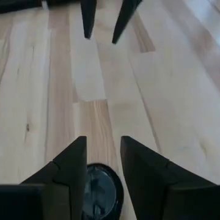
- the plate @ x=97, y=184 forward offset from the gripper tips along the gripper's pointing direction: 54 mm.
